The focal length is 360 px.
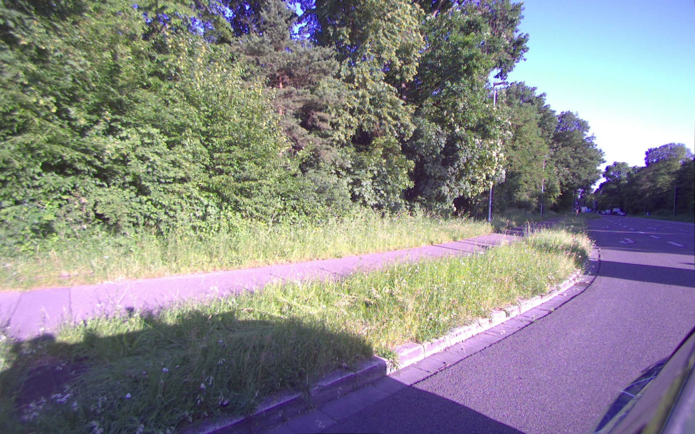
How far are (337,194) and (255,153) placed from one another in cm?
472

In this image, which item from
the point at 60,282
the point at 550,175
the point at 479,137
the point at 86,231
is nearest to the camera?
the point at 60,282

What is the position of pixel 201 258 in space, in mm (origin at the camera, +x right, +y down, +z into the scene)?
(-2976, 910, 7535)

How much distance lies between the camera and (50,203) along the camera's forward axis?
6.93m

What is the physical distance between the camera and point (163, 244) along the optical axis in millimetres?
7818

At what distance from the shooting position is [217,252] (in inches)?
312

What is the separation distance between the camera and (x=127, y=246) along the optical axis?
7.14 m

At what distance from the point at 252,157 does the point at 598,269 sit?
9.89 meters

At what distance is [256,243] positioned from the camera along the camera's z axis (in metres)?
8.86

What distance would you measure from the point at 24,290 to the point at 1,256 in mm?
1625

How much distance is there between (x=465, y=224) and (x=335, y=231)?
951cm

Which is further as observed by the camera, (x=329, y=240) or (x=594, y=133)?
(x=594, y=133)

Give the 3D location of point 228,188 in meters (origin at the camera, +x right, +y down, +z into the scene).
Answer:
(-2.95, -0.61, 9.29)

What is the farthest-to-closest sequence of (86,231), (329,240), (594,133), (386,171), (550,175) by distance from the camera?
(594,133), (550,175), (386,171), (329,240), (86,231)

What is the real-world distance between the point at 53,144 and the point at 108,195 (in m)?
1.24

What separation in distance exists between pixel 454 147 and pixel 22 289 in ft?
53.4

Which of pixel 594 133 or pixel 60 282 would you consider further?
pixel 594 133

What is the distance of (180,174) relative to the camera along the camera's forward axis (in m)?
7.98

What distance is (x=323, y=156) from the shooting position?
45.2 feet

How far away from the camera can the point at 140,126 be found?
7.78 meters

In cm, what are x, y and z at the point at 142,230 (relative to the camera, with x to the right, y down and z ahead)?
(-439, 38, 786)

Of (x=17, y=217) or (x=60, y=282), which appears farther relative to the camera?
(x=17, y=217)

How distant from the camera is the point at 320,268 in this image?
7.60 metres
